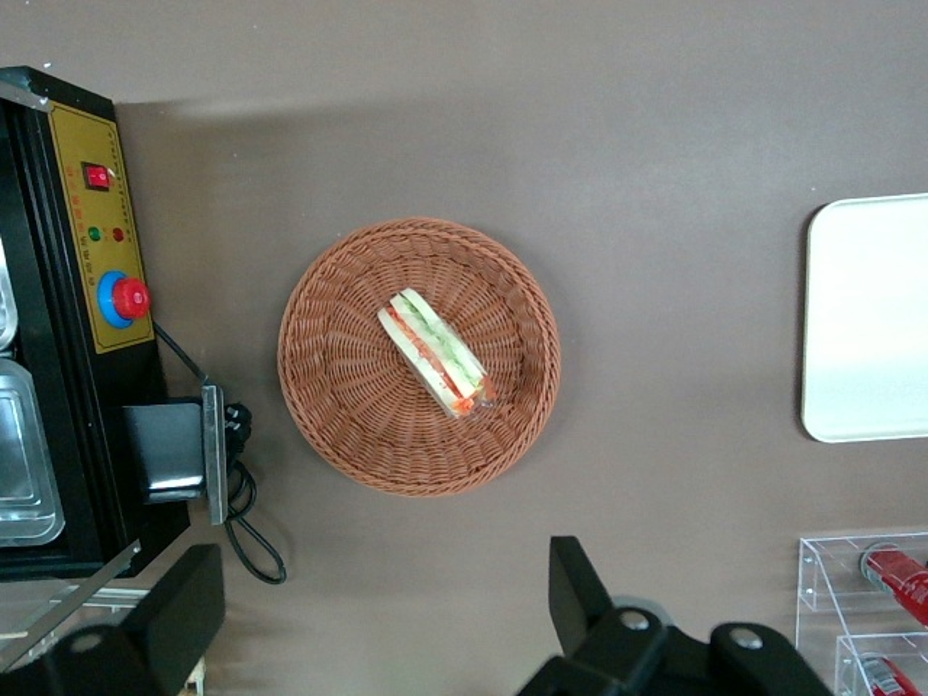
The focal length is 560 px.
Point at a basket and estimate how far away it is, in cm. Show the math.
Position in the image: (334, 421)
Edges: (277, 357), (560, 357)
Size in pixels = 560 − 277 = 283 px
Real size ≈ 29.2 cm
Distance from the camera = focal length × real size ÷ size in pixels = 560 × 29.2 ÷ 283 = 57.8 cm
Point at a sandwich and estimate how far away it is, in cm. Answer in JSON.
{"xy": [434, 353], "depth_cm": 53.4}
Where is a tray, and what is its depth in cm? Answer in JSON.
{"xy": [870, 319], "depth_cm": 60.5}
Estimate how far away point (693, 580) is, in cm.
67.6
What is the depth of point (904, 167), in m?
0.58
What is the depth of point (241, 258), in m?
0.62
